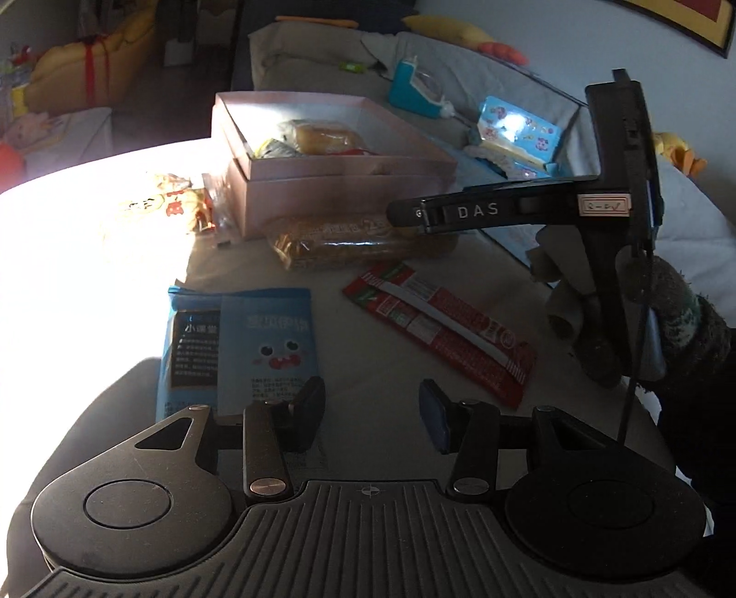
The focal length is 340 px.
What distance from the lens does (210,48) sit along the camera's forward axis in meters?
2.103

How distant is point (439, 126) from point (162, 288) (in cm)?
93.0

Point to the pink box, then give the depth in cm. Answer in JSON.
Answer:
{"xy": [341, 203], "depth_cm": 25.8}

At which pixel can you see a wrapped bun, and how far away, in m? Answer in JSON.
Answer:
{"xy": [322, 136], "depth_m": 0.348}

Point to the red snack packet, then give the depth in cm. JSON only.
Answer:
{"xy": [442, 329], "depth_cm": 22.9}

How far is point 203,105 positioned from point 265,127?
2043 millimetres

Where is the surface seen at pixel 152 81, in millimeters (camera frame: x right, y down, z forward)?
(-1887, -1950, 2084)

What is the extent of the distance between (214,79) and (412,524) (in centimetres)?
319.0

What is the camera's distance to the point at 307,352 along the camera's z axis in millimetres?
180

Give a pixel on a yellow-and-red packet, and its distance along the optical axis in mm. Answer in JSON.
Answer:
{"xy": [170, 207], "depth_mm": 243}

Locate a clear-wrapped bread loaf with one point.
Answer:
(359, 246)

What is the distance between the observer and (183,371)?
147 millimetres

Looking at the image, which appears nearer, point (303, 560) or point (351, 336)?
point (303, 560)

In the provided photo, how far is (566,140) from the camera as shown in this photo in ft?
2.786

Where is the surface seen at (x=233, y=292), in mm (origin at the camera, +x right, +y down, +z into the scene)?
(-81, -7, 194)

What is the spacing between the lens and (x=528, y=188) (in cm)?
15.1

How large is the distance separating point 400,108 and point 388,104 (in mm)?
48

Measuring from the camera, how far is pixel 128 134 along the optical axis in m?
1.371

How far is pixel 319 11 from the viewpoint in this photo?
1275 mm

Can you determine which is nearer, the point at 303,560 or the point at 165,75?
the point at 303,560

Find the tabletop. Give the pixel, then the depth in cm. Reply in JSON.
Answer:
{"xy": [359, 318], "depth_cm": 22.0}

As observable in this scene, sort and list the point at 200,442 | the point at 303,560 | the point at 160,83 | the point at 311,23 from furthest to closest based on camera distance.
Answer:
the point at 160,83, the point at 311,23, the point at 200,442, the point at 303,560

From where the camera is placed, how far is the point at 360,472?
0.152 meters
